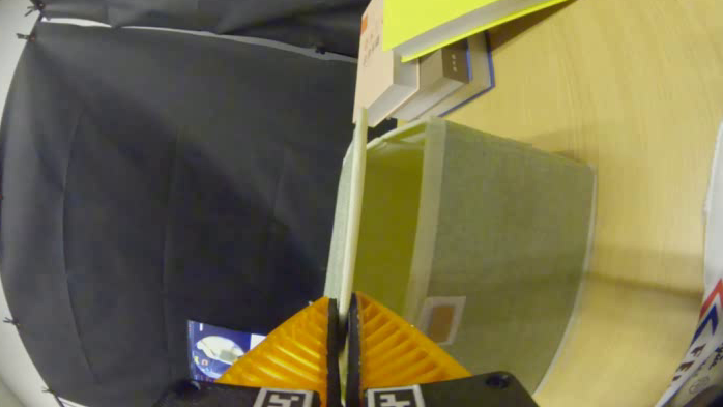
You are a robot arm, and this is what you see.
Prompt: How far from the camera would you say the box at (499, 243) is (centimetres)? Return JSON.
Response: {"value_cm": 18.9}

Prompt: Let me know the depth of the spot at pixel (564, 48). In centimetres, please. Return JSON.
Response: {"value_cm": 27.6}

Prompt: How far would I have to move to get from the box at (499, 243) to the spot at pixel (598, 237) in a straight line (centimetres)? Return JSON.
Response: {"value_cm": 12.9}

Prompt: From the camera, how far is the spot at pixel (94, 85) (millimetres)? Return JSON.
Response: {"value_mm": 719}

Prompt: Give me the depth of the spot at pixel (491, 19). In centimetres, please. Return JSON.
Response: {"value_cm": 28.8}

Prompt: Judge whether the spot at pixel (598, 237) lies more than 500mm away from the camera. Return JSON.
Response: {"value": false}

